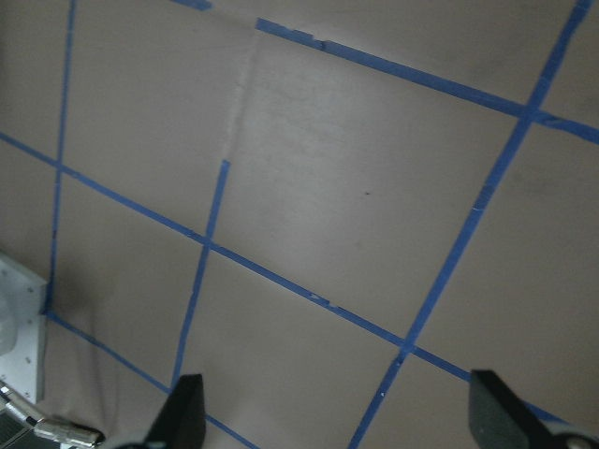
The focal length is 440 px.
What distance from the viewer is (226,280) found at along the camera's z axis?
1.665 ft

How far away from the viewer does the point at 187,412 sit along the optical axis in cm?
12.5

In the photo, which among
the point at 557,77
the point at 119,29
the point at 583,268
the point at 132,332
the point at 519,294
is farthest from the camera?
the point at 132,332

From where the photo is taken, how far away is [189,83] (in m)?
0.45

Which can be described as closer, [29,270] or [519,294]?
[519,294]

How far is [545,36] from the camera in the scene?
31.6 centimetres

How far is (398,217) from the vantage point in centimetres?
40.1

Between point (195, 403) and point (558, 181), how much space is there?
0.32m

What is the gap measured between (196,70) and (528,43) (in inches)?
11.91

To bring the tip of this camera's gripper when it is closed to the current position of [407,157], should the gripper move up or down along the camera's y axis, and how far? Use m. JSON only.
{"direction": "up", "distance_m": 0.116}

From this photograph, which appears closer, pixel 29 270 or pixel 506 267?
pixel 506 267

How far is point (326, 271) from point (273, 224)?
0.07 m

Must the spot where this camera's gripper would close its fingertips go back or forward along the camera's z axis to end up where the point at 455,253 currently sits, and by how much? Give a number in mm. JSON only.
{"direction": "forward", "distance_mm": 229}

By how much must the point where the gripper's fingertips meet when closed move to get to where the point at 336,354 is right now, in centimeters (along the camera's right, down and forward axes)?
(2.6, 8.3, 31.4)

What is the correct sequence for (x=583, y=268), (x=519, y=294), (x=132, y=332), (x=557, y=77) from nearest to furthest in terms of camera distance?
1. (x=557, y=77)
2. (x=583, y=268)
3. (x=519, y=294)
4. (x=132, y=332)

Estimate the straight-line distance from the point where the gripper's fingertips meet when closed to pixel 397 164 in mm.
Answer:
264

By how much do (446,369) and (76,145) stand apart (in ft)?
1.65

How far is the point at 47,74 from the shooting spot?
20.95 inches

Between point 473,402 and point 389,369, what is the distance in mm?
326

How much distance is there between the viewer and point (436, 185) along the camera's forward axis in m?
0.38

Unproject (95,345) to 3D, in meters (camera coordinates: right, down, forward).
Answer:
(-0.306, 0.181, 0.648)

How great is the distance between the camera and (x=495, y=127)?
13.67 inches

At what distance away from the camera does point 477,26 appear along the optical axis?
1.089 ft

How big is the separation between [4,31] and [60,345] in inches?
18.04

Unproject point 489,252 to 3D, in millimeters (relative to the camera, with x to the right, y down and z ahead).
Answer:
(163, 24, 377)

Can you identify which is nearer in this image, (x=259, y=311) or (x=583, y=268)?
(x=583, y=268)

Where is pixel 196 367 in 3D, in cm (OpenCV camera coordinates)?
(-13.8, 18.8, 57.2)
